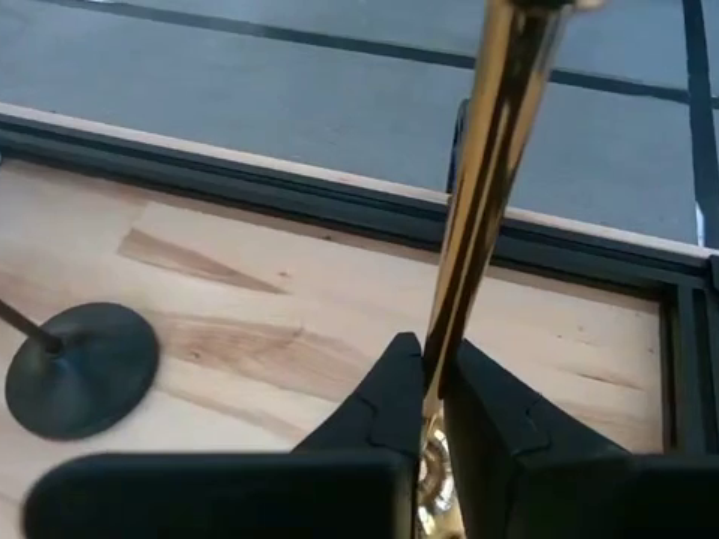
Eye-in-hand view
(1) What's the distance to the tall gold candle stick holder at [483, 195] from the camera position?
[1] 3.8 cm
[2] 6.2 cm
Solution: [2] 6.2 cm
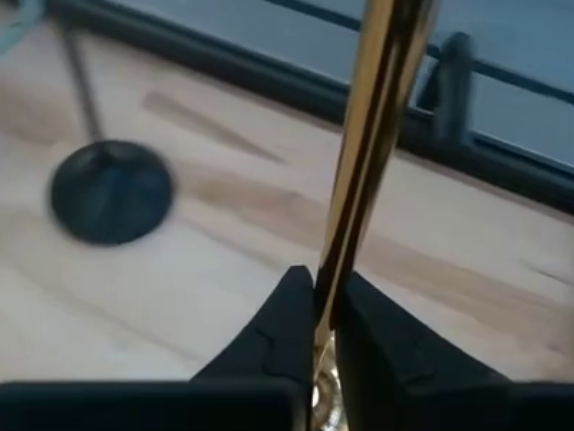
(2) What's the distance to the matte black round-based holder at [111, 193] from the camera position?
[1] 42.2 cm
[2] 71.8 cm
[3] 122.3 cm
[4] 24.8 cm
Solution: [4] 24.8 cm
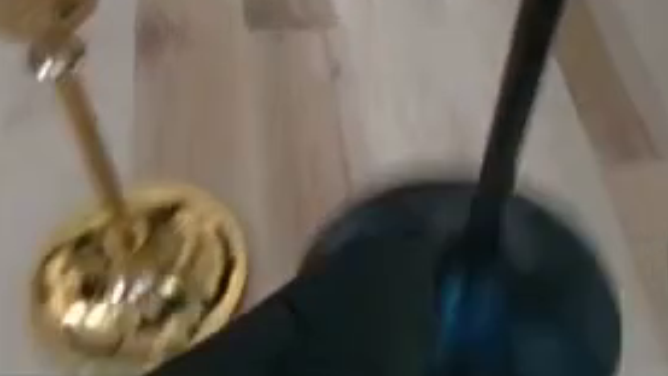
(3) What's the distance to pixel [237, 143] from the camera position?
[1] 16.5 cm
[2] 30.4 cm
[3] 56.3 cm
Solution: [2] 30.4 cm
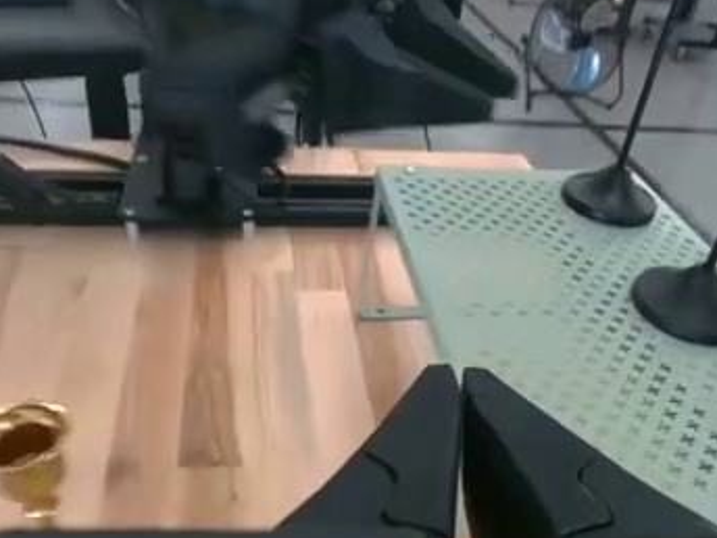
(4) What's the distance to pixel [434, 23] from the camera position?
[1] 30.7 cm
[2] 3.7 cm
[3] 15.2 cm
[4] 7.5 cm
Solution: [1] 30.7 cm
